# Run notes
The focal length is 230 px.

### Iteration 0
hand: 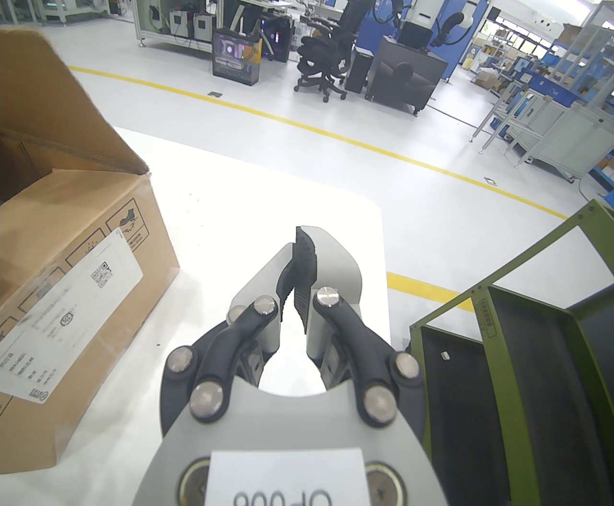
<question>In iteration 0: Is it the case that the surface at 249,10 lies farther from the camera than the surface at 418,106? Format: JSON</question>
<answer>{"result": false}</answer>

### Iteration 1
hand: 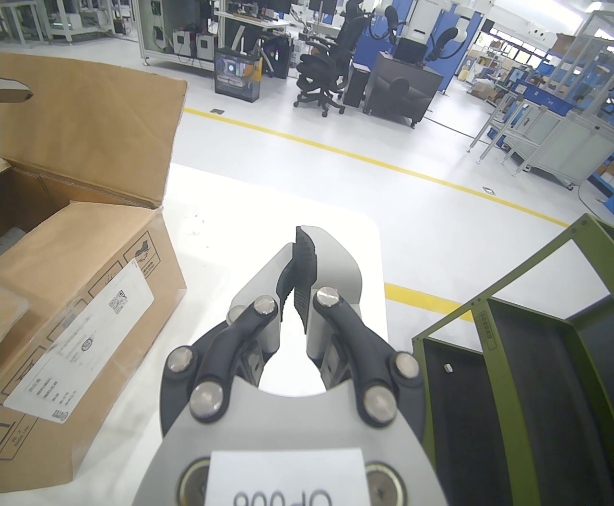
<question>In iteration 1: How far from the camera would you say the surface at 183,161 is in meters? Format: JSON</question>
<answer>{"result_m": 1.58}</answer>
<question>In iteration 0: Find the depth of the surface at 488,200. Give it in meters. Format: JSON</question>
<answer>{"result_m": 1.91}</answer>

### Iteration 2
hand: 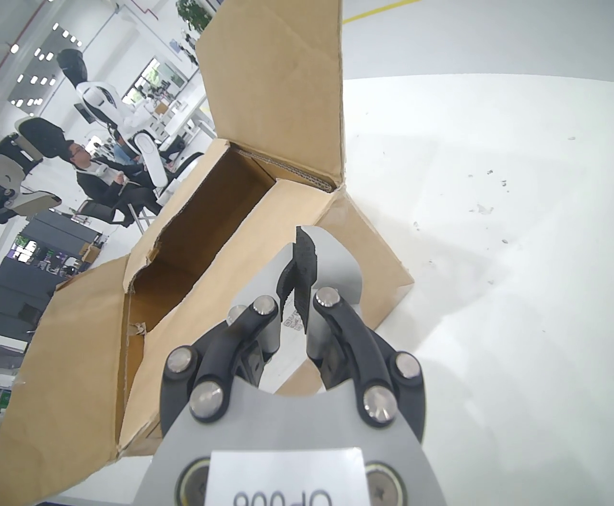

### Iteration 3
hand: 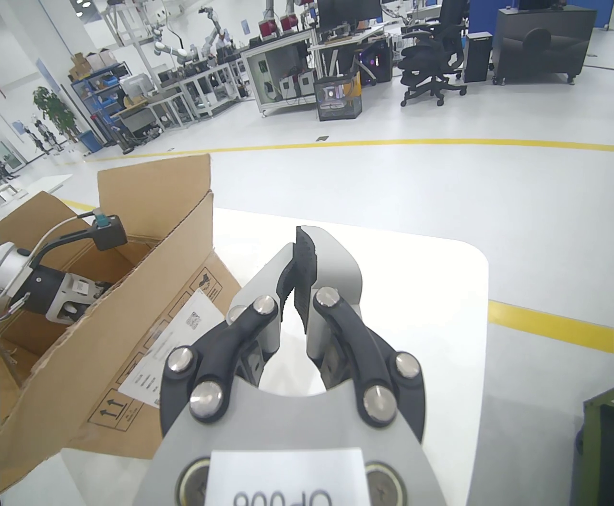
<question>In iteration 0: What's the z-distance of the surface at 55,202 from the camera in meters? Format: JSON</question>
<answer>{"result_m": 0.18}</answer>
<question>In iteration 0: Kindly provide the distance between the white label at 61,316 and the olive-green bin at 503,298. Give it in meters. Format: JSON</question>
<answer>{"result_m": 0.91}</answer>
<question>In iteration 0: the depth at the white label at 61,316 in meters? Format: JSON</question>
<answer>{"result_m": 0.16}</answer>
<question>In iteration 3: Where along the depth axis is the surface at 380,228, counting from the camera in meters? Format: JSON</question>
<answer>{"result_m": 1.37}</answer>
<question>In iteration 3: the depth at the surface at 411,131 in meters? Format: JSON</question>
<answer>{"result_m": 2.14}</answer>
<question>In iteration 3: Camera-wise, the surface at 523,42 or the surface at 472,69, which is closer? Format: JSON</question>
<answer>{"result": "surface at 523,42"}</answer>
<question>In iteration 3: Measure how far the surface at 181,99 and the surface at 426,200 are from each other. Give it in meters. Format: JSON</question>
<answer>{"result_m": 5.09}</answer>
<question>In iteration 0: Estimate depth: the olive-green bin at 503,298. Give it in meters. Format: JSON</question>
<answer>{"result_m": 0.63}</answer>
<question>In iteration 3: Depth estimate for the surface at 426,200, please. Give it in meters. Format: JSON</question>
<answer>{"result_m": 1.45}</answer>
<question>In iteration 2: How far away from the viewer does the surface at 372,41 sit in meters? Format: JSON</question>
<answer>{"result_m": 1.78}</answer>
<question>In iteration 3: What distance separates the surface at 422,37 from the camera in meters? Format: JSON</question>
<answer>{"result_m": 1.97}</answer>
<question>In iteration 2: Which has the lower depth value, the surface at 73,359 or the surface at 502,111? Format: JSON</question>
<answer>{"result": "surface at 73,359"}</answer>
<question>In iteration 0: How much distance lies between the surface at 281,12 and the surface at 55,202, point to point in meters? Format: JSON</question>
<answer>{"result_m": 3.98}</answer>
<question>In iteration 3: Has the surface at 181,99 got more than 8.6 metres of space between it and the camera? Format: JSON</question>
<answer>{"result": false}</answer>
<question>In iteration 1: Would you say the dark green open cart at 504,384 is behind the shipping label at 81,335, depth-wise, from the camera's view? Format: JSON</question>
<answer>{"result": true}</answer>
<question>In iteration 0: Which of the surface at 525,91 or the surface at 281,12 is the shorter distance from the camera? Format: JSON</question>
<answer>{"result": "surface at 525,91"}</answer>
